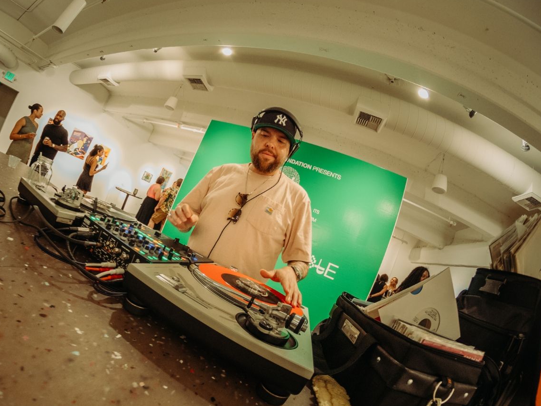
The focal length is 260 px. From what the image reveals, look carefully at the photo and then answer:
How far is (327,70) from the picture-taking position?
3.78 m

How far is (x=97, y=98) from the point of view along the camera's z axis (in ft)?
23.5

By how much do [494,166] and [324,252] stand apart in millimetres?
2360

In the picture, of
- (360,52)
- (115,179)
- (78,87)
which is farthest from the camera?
(115,179)

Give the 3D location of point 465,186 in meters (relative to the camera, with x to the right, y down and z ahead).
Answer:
(3.42, -0.26, 5.53)

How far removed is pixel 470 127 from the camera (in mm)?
4121

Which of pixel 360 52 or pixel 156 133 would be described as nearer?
pixel 360 52

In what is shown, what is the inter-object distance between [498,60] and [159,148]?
9115mm

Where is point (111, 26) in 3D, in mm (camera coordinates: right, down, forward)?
(-2645, -2882, 3898)

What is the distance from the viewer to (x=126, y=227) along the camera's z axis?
828mm

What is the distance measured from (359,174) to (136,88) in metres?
5.90

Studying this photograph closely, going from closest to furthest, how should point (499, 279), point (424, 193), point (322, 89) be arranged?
point (499, 279) → point (322, 89) → point (424, 193)

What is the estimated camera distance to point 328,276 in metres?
3.75

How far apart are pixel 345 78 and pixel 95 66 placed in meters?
6.32

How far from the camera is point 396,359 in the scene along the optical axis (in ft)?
2.09

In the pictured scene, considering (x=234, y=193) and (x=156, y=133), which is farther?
(x=156, y=133)

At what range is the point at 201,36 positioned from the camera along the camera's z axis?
9.50 feet

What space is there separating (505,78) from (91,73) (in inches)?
298

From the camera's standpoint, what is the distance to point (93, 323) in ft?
1.25

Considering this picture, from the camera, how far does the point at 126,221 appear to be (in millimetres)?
997

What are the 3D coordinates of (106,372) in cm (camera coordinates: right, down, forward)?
(-23, 23, 30)

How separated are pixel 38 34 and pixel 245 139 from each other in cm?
487

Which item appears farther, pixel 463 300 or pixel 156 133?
pixel 156 133
